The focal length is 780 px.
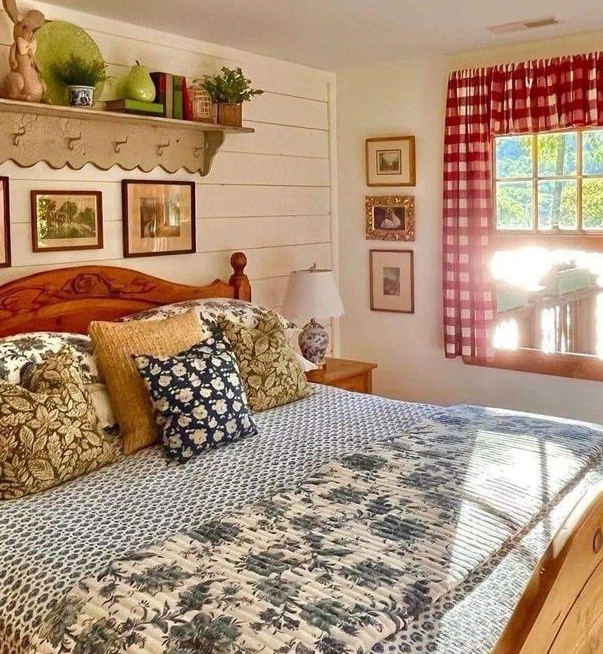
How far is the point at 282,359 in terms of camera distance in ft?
9.87

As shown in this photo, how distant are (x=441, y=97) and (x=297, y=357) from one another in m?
1.70

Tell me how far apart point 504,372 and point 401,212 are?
1.02m

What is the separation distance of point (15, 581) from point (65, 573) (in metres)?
0.11

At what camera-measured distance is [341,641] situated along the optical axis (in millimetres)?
1340

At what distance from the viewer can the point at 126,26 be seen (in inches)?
130

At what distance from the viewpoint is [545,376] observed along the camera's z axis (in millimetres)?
3914

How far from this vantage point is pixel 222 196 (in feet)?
12.4

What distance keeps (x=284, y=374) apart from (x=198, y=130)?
1.30 m

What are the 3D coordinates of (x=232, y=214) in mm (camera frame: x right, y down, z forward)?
(-339, -551, 3849)

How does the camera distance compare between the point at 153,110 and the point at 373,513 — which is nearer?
the point at 373,513

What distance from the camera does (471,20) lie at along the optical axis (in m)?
3.35

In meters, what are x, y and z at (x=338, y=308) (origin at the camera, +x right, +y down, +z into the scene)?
(0.18, -0.09, 3.86)

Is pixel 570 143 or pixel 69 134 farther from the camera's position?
pixel 570 143

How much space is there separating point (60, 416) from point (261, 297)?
6.21 ft

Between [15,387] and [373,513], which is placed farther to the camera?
[15,387]

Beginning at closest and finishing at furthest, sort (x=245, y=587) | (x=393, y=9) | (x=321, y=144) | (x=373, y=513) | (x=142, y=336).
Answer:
(x=245, y=587), (x=373, y=513), (x=142, y=336), (x=393, y=9), (x=321, y=144)

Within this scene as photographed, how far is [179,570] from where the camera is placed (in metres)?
1.61

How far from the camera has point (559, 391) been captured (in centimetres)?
388

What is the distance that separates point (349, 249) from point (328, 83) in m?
0.93

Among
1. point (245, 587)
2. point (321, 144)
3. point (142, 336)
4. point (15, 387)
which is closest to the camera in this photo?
point (245, 587)

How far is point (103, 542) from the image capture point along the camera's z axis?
178 cm

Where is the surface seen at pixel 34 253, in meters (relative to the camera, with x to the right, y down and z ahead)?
(-1.03, -0.28, 3.01)
